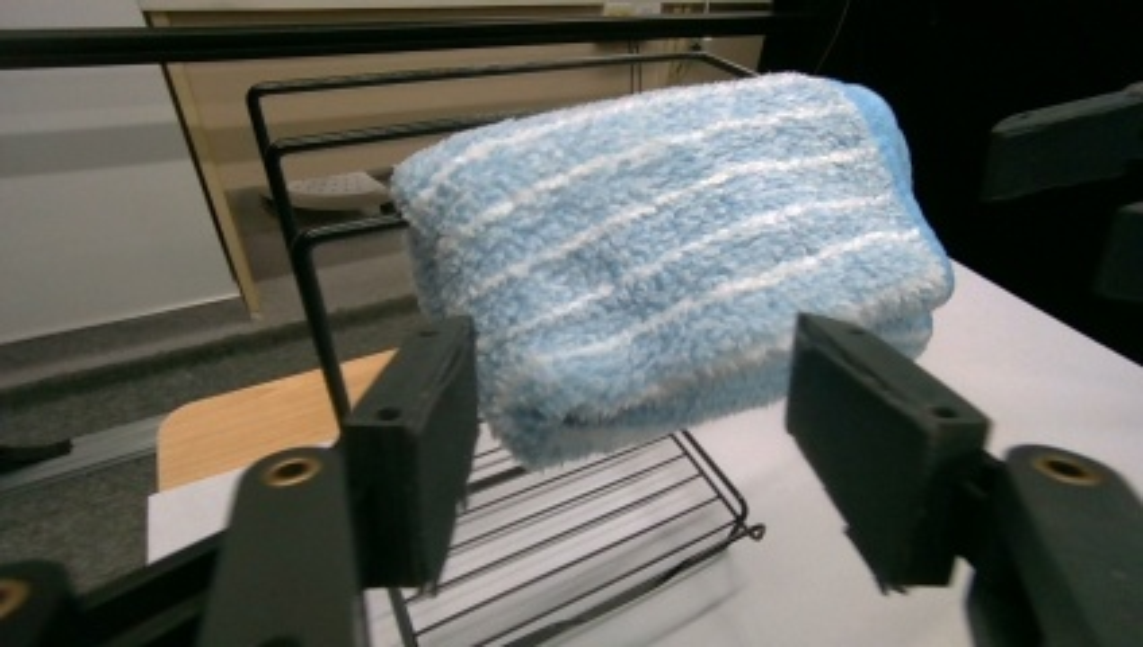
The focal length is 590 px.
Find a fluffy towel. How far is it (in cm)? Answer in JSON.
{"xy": [637, 227], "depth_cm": 14.4}
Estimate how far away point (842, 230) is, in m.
0.15
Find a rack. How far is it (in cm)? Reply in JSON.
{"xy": [578, 535], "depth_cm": 36.9}
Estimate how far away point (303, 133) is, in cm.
126.6
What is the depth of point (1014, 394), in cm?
51.1
